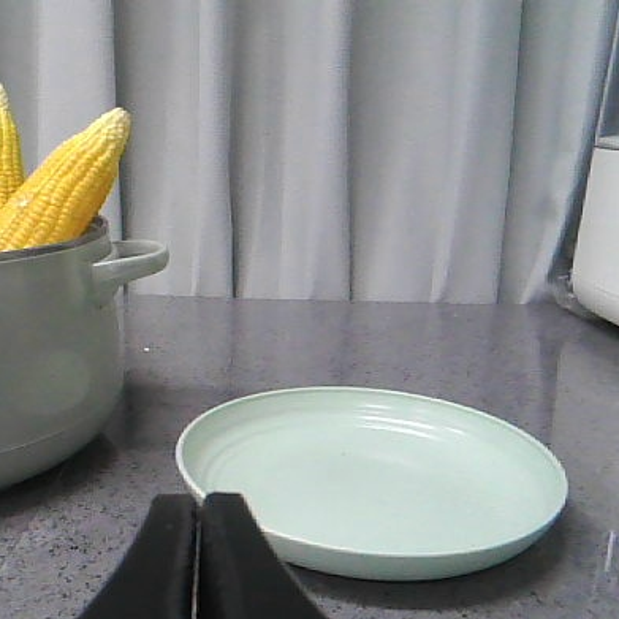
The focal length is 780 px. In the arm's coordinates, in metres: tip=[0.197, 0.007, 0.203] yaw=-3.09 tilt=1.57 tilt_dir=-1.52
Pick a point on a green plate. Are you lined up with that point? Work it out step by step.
Green plate: at (371, 477)
Spot straight below the gripper: below the image
Offset right in the image ≈ 0.094 m
Offset up in the image ≈ 0.278 m
Image right, in the arm's axes = (cos(yaw), sin(yaw)) = (cos(-3.09), sin(-3.09)) = (-0.999, -0.052)
Image up, in the arm's axes = (-sin(yaw), cos(yaw)) = (0.052, -0.999)
Move = offset right × image right + offset up × image up = 0.094 × (-0.999, -0.052) + 0.278 × (0.052, -0.999) = (-0.079, -0.283) m
Goal = tip + move = (0.197, 0.007) + (-0.079, -0.283) = (0.118, -0.276) m
Length of the move = √((-0.079)² + (-0.283)²) = 0.294 m
Lined up (within 0.02 m)? 0.294 ≥ 0.02, so no
